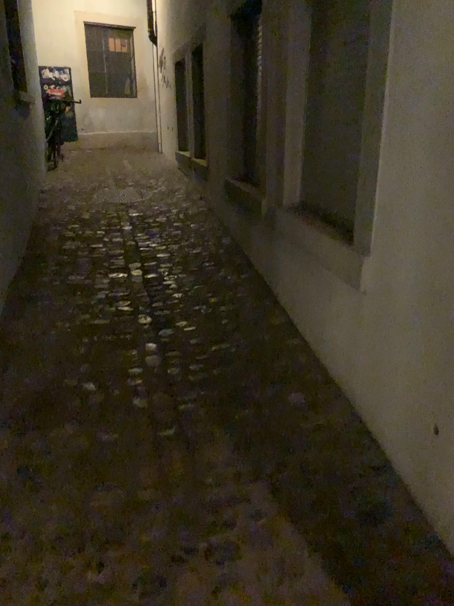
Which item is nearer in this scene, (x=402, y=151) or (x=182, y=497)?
(x=402, y=151)

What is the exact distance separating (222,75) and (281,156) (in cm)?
148

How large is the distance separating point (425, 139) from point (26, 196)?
126 inches

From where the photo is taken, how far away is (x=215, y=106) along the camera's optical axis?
4148 mm

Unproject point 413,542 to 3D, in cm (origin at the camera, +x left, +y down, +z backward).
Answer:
(-56, 73, -148)

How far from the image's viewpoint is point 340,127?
2189mm

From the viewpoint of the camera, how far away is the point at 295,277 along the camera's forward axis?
8.82 ft

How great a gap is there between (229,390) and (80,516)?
0.83 metres

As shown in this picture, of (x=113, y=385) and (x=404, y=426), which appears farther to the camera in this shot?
(x=113, y=385)

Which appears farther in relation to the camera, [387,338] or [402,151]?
[387,338]

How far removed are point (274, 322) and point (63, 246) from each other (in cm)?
204

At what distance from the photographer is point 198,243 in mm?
4066

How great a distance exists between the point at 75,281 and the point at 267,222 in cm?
132

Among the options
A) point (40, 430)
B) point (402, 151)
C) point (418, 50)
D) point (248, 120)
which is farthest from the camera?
point (248, 120)

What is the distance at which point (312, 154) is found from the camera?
2.56 meters

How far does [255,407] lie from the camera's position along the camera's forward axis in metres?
2.09

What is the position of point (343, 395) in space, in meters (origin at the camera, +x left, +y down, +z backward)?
(-0.50, 0.42, -2.12)

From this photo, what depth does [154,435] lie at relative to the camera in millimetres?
1947

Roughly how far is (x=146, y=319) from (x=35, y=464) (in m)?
1.19

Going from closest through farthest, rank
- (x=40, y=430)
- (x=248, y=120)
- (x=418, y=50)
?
1. (x=418, y=50)
2. (x=40, y=430)
3. (x=248, y=120)

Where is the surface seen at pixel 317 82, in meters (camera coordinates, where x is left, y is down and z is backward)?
(-0.44, -1.04, -2.44)

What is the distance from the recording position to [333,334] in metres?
2.22

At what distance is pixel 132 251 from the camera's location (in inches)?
154
